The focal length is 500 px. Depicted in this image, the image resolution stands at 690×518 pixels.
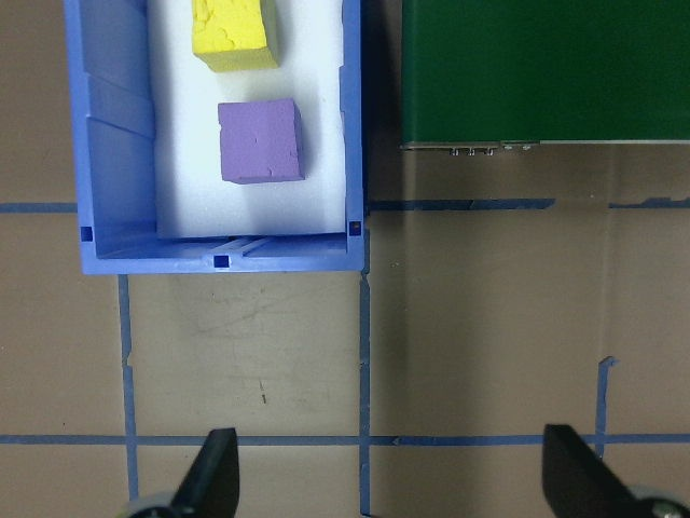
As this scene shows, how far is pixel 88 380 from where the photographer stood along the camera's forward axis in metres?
0.510

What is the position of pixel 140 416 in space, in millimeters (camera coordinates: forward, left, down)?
(512, 215, 161)

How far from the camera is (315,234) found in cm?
45.4

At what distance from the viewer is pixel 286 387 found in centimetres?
50.4

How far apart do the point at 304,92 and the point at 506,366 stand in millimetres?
324

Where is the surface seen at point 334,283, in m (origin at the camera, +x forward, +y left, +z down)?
(0.491, 0.014, 0.024)

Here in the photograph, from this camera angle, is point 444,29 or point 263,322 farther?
point 263,322

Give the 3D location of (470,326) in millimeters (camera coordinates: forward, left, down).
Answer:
(491, -119, 66)

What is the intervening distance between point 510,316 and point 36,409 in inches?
19.41

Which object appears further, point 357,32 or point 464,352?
point 464,352

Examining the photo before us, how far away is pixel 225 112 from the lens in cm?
40.3

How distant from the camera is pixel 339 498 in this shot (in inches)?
20.33

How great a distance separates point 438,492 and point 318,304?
23.0cm

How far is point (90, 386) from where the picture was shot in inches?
20.10

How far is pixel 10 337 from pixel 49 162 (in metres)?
0.183

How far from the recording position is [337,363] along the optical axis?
19.68 inches

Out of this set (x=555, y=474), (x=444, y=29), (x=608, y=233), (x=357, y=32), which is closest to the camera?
(x=555, y=474)

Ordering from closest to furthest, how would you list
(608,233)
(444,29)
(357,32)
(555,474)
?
1. (555,474)
2. (357,32)
3. (444,29)
4. (608,233)

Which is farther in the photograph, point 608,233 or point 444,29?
point 608,233

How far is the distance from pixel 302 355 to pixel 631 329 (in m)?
0.324

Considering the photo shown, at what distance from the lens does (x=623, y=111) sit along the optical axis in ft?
1.295

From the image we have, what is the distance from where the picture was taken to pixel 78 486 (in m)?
0.524

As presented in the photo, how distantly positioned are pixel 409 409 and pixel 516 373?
0.113 metres
